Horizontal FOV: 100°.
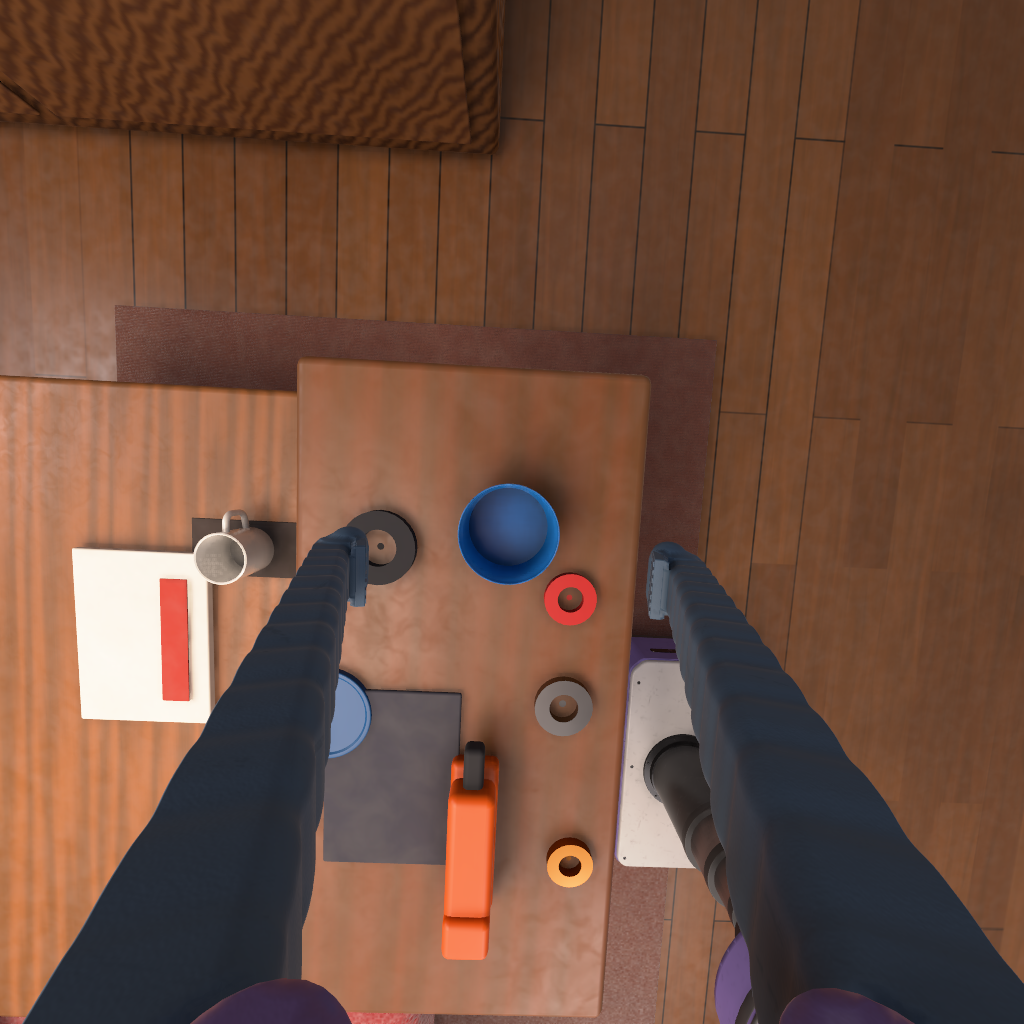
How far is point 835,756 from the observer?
0.282 feet

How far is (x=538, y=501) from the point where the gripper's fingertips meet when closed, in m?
0.193

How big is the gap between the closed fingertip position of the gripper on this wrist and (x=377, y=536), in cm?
24.2

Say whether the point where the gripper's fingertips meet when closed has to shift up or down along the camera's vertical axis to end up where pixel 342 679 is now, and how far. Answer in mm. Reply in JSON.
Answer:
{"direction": "down", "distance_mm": 155}

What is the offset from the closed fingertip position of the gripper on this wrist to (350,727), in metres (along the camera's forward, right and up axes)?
(0.201, -0.187, -0.214)

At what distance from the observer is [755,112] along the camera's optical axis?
3.876 feet

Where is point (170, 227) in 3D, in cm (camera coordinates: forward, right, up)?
(118.2, -94.3, 78.6)

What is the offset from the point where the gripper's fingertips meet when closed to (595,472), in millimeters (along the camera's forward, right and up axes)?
(186, 97, 84)

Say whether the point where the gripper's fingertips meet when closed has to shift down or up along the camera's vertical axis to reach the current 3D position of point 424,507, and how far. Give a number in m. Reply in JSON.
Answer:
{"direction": "up", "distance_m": 0.044}

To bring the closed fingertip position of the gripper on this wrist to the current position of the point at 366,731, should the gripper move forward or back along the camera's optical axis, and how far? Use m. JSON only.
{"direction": "forward", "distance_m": 0.200}

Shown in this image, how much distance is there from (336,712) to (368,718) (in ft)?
0.125

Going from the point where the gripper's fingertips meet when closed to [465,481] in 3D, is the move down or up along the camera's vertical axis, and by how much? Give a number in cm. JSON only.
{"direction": "up", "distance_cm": 7.3}

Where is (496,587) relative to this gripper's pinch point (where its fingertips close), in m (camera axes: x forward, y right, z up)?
(0.196, -0.016, -0.049)

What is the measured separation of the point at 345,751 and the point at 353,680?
0.087m

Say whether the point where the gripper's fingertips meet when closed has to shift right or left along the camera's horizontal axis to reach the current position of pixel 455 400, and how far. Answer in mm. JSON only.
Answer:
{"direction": "left", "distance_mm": 61}

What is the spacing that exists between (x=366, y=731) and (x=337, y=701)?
0.161 ft

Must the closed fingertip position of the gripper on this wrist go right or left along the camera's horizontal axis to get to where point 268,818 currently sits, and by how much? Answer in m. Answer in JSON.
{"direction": "left", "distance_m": 0.034}

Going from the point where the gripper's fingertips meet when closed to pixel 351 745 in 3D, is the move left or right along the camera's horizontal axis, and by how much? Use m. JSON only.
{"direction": "left", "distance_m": 0.186}

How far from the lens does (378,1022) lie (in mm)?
996

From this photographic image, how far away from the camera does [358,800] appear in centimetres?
51.2
